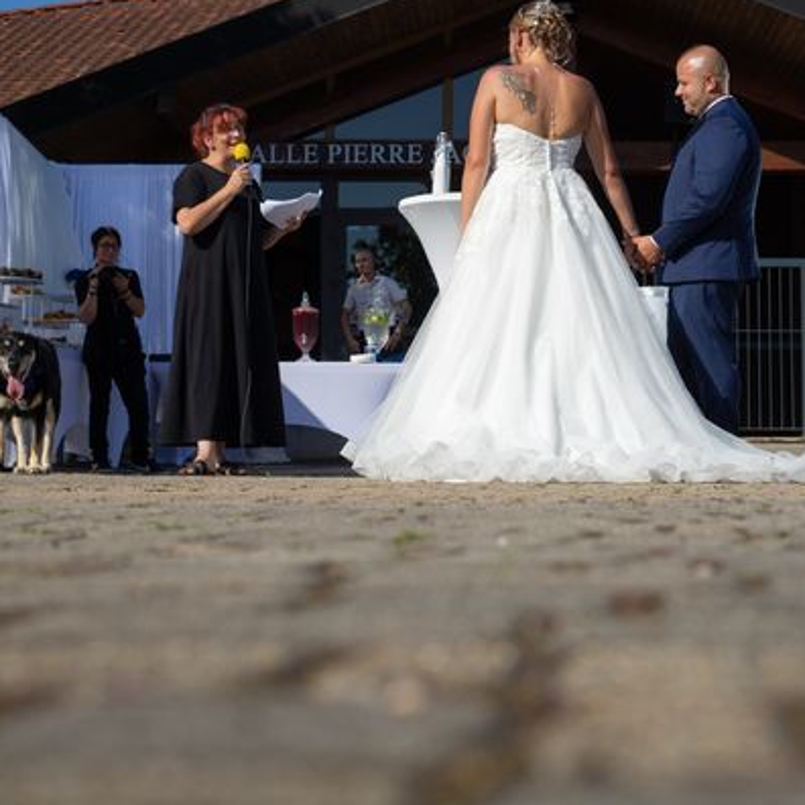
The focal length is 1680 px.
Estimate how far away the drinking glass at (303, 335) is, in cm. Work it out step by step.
Endpoints: (305, 303), (305, 359)
True size ≈ 32.7 cm
Size in pixels = 359 − 303 = 56 px
Depth = focal length × true size ÷ size in pixels = 1680 × 32.7 ÷ 56 = 981.0 cm
